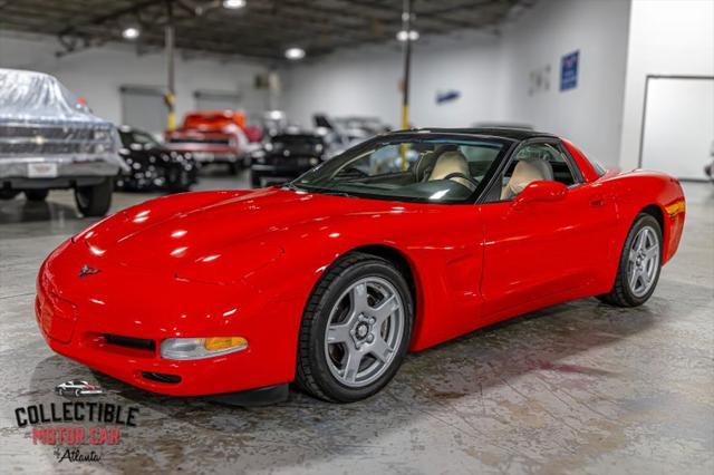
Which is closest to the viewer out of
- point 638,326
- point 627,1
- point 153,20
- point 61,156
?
point 638,326

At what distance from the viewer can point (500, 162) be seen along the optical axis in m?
3.24

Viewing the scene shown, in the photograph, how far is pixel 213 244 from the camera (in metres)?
2.45

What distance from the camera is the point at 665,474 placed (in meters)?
2.12

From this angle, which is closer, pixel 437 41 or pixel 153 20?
pixel 153 20

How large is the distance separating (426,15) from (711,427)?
61.8ft

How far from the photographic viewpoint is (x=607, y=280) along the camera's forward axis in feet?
12.5

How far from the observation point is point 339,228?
8.34 ft

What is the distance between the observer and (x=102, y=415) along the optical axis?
2.44 meters

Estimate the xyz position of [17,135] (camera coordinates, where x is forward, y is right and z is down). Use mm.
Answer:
(6691, -3474, -1044)

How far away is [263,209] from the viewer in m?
2.85

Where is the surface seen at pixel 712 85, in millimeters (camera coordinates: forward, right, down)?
(9234, 5015, -2149)

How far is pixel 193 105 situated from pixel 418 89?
9.83 meters

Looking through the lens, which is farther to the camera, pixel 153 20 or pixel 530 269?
pixel 153 20

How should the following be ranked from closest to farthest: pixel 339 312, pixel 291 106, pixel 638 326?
pixel 339 312
pixel 638 326
pixel 291 106

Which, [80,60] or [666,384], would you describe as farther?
[80,60]

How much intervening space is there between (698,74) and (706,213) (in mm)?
2240

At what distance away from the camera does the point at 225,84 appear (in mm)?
29438

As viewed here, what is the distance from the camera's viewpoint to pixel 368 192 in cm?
318

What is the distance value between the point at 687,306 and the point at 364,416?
2757 millimetres

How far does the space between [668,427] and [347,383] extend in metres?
1.23

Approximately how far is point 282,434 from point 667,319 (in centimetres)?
268

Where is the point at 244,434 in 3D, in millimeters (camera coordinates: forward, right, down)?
(2326, -399, 700)
